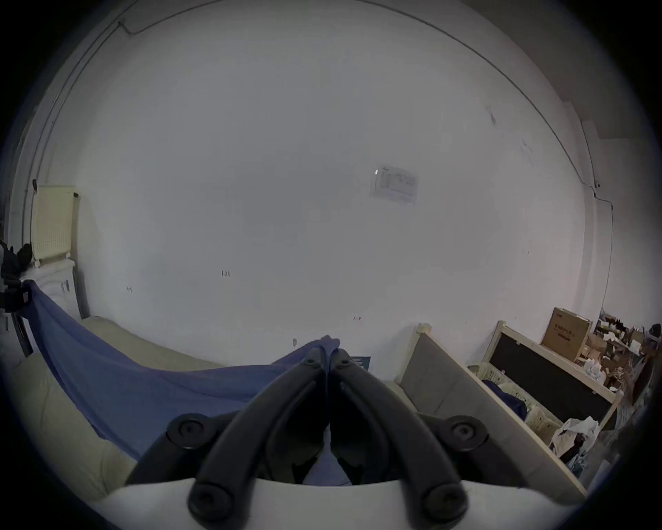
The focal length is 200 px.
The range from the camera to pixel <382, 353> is 92.9 cm.
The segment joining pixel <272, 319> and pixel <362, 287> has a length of 42.1 cm.
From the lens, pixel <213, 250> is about 73.3 cm away.
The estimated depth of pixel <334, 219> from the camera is 78.0 cm.
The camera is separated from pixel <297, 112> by 66.9 cm.
